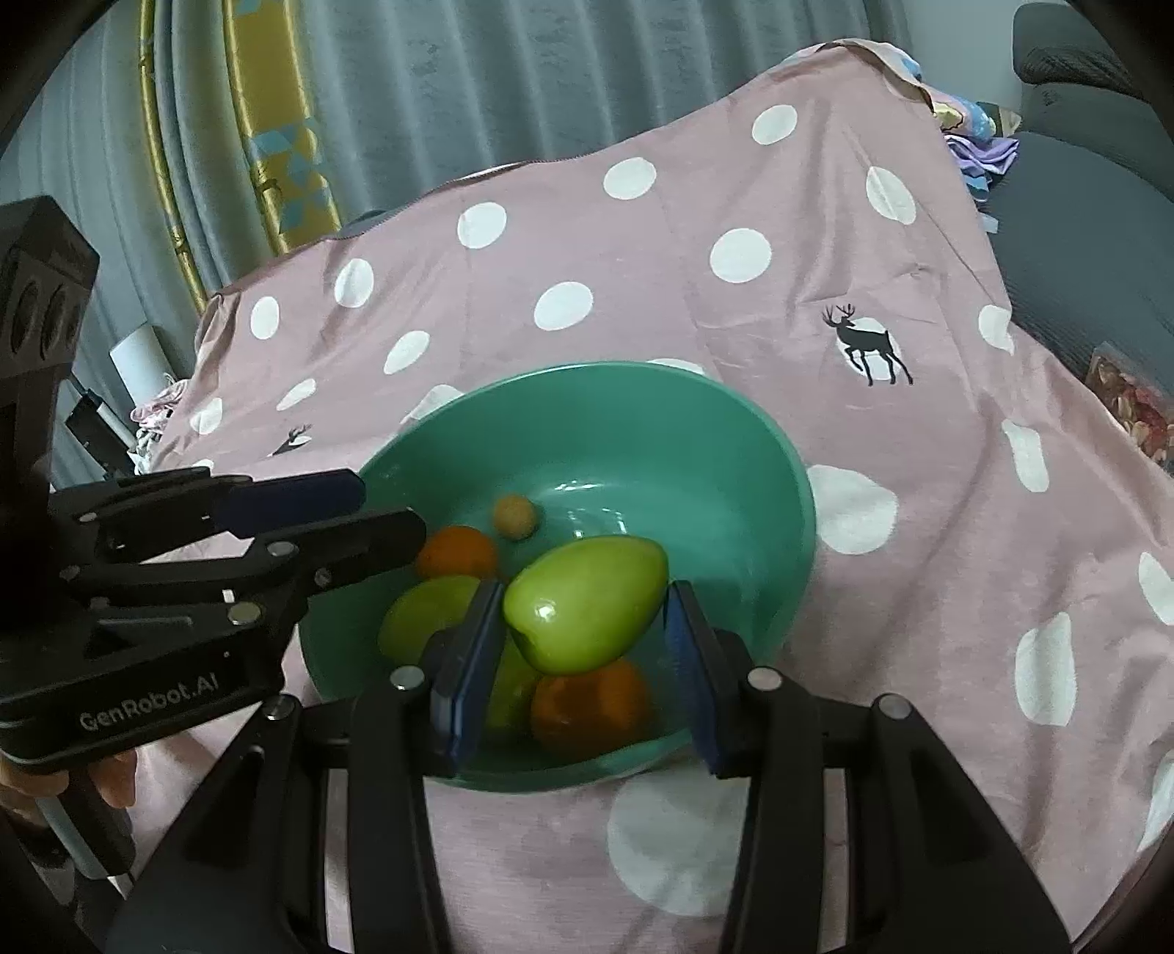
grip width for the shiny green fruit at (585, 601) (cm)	4.1
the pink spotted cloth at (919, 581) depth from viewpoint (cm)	17.7
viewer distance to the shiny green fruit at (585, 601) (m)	0.101
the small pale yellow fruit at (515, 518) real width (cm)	2.5
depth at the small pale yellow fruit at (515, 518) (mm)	238
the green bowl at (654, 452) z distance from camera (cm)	23.7
